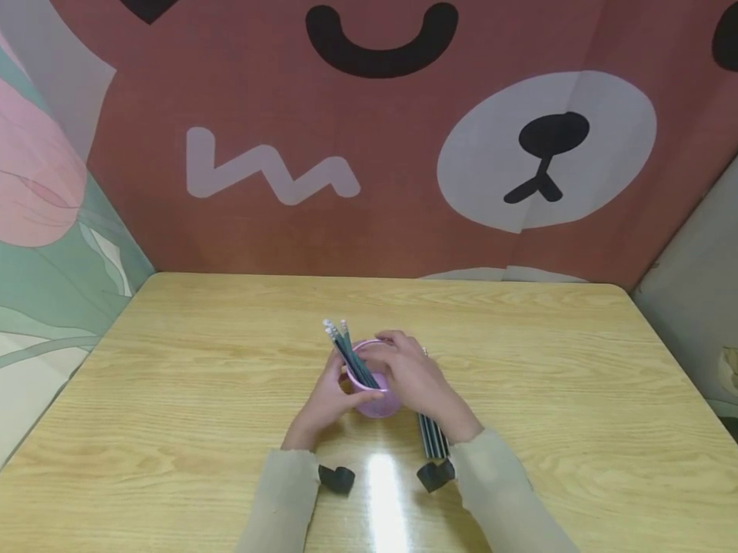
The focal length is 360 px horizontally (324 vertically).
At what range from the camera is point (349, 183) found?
1.982 feet

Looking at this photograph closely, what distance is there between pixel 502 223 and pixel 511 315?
0.648 ft

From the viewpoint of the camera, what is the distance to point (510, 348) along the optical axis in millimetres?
636

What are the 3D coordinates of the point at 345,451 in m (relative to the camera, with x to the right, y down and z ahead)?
(-0.031, 0.264, 0.491)

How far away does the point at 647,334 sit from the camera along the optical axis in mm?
660

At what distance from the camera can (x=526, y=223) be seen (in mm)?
655

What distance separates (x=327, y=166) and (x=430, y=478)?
0.505 meters

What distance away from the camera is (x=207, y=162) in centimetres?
58.9

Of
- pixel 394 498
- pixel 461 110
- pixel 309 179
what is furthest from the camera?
pixel 309 179

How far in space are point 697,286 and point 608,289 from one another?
152 mm

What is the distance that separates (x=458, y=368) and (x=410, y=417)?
129mm

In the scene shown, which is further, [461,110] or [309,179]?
[309,179]

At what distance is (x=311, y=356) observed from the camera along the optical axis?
623 mm

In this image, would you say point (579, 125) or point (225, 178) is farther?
point (225, 178)

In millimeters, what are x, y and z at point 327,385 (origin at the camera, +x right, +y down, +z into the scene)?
(-56, 162, 483)

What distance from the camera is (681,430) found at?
525mm

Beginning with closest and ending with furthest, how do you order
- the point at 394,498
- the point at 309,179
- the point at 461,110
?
the point at 394,498 < the point at 461,110 < the point at 309,179

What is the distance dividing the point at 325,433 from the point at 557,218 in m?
0.557

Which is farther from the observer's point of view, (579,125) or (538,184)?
(538,184)

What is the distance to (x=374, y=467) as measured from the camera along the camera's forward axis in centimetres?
47.5

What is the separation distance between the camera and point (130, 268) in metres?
0.723

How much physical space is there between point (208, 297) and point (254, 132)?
1.221 ft

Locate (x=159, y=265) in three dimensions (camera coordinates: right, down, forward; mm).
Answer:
(-439, -26, 759)
